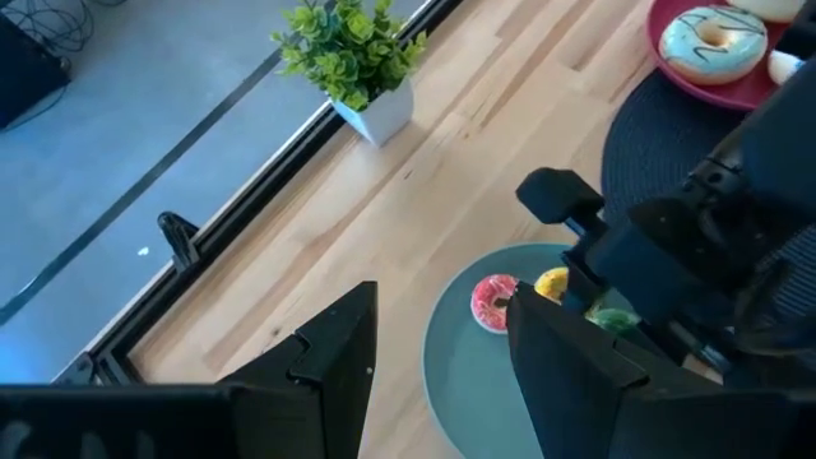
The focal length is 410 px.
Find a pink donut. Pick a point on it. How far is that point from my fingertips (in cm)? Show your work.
Where the fingertips would meet: pixel (449, 305), depth ~ 11.0 cm
Pink donut: pixel (494, 288), depth ~ 34.4 cm
Ahead = object depth - fingertip depth = 34.4 - 11.0 = 23.4 cm
Right of the fingertips ~ 5.9 cm
Down from the fingertips ~ 2.7 cm
Total distance = sqrt(ahead**2 + right**2 + down**2) = sqrt(23.4**2 + 5.9**2 + 2.7**2) = 24.3 cm
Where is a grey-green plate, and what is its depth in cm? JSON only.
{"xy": [472, 386], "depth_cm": 32.8}
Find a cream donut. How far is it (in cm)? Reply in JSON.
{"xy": [715, 37], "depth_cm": 38.5}
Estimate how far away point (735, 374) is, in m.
0.22
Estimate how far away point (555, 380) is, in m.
0.08
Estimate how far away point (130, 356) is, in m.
0.41
